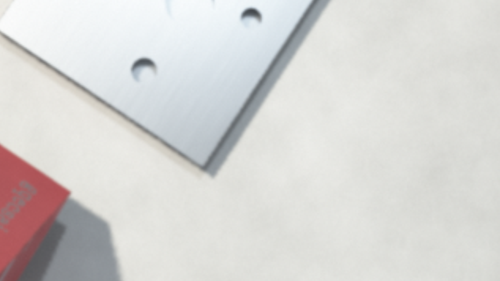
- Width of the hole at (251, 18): 0.8cm
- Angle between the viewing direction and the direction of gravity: 7 degrees
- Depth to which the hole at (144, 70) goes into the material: 0.6cm
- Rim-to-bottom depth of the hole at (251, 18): 0.6cm
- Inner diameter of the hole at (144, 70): 0.9cm
